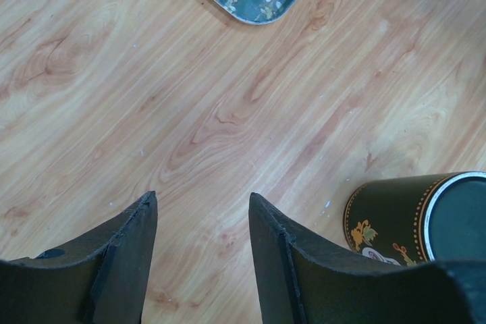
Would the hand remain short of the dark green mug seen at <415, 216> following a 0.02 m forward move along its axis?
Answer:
Yes
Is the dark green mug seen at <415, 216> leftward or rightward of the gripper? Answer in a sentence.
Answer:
The dark green mug seen at <415, 216> lies to the gripper's right.
